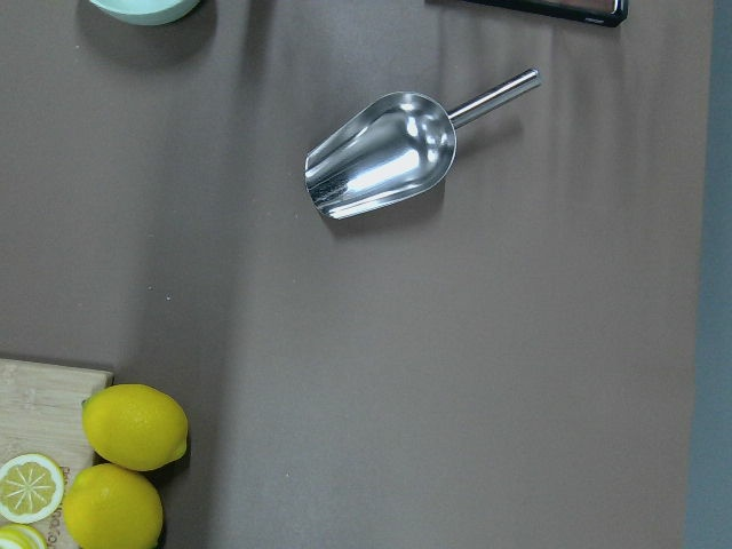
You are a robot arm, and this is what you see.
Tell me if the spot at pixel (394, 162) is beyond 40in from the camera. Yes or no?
no

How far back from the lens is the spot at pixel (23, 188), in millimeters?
It's 496mm away.

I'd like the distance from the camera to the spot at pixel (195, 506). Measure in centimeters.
Roughly 48.1cm.

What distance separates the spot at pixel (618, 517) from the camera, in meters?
The depth is 0.512m.

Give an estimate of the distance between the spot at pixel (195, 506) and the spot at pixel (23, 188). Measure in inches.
13.3in

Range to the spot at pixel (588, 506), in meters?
That's 0.510m.

